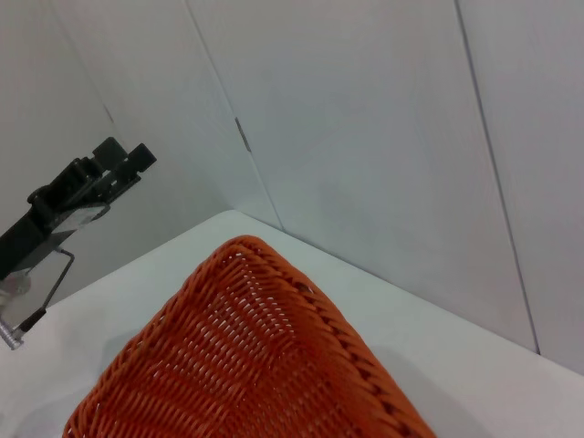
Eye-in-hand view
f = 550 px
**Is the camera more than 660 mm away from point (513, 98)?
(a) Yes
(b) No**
b

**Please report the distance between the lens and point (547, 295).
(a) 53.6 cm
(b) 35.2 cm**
b

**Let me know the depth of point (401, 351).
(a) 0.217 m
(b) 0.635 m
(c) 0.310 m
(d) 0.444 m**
d

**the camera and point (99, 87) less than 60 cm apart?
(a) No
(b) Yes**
a

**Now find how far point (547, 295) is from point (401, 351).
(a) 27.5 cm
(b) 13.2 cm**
b

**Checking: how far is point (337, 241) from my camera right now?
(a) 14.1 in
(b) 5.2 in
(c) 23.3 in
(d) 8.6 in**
c

